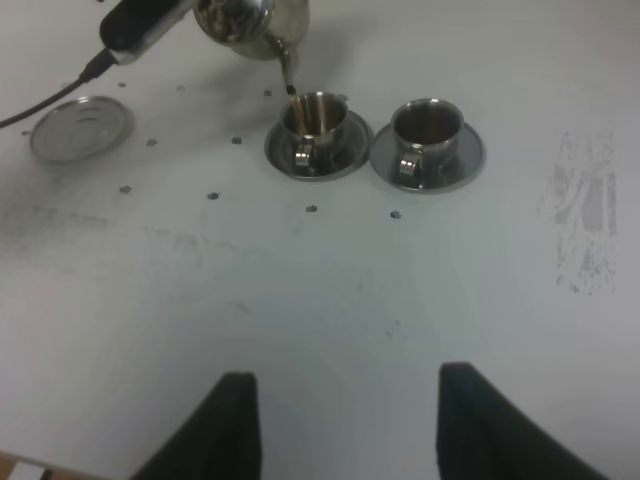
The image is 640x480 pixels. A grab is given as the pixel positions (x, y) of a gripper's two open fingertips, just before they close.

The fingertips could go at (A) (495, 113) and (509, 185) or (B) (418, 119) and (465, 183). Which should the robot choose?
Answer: B

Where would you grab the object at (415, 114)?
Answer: [[369, 152], [476, 152]]

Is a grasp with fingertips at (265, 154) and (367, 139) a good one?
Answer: Yes

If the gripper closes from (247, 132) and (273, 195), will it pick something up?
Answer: No

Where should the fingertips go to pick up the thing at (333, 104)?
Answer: [[265, 149], [363, 135]]

